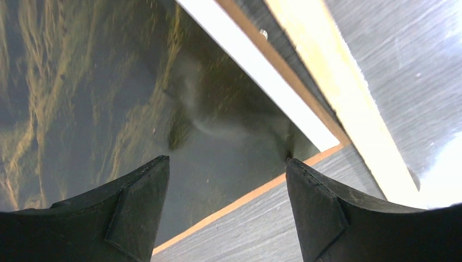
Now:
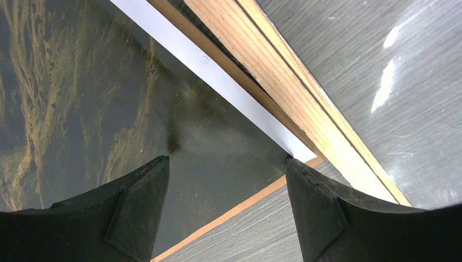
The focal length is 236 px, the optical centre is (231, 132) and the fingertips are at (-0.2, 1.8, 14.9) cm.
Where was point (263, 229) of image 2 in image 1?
[271, 219]
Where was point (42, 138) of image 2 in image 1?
[47, 113]
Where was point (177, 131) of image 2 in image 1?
[195, 109]
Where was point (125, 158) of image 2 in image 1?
[135, 138]
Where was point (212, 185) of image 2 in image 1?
[225, 170]
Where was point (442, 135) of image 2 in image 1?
out of view
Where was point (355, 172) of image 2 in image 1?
[378, 158]
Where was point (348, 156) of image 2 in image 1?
[375, 140]
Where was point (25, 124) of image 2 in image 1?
[30, 96]
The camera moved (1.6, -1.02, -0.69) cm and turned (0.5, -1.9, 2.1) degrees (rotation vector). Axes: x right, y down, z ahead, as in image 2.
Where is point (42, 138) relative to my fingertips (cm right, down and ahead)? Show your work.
In image 1: (47, 113)
Lens distortion: small
Without the rotation = (47, 113) rotated by (-0.5, 1.9, -2.1) degrees = (59, 122)
Parallax in x = 59 − 42 = 17 px
Pixels from centre = 59 − 231 = -172 px
Depth = (focal length × move right − pixels from centre × move ahead) / parallax = (236 × 1.6 − (-172) × (-0.69)) / 17 = (377.6 − 118.68) / 17 = 258.92 / 17 = 15.2 cm
Right of the camera = (x − centre x) × depth / focal length = (42 − 231) × 15.2 / 236 = -12.2 cm
Down from the camera = (y − centre y) × depth / focal length = (138 − 132) × 15.2 / 236 = 0.4 cm
From the fingertips = (right, down, depth) − fingertips = (-12.2, 0.4, 15.2) − (-0.2, 1.8, 14.9) = (-12.0, -1.4, 0.3) cm
Between the fingers? no
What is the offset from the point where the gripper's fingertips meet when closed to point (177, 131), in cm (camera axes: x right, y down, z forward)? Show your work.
In image 1: (195, 109)
Lens distortion: small
Without the rotation = (195, 109) rotated by (-0.5, 1.9, -2.1) degrees = (202, 112)
Parallax in x = 202 − 177 = 25 px
Pixels from centre = 202 − 231 = -29 px
Depth = (focal length × move right − pixels from centre × move ahead) / parallax = (236 × 1.6 − (-29) × (-0.69)) / 25 = (377.6 − 20.01) / 25 = 357.59 / 25 = 14.3 cm
Right of the camera = (x − centre x) × depth / focal length = (177 − 231) × 14.3 / 236 = -3.3 cm
Down from the camera = (y − centre y) × depth / focal length = (131 − 132) × 14.3 / 236 = -0.1 cm
From the fingertips = (right, down, depth) − fingertips = (-3.3, -0.1, 14.3) − (-0.2, 1.8, 14.9) = (-3.1, -1.9, -0.6) cm
Between the fingers? maybe
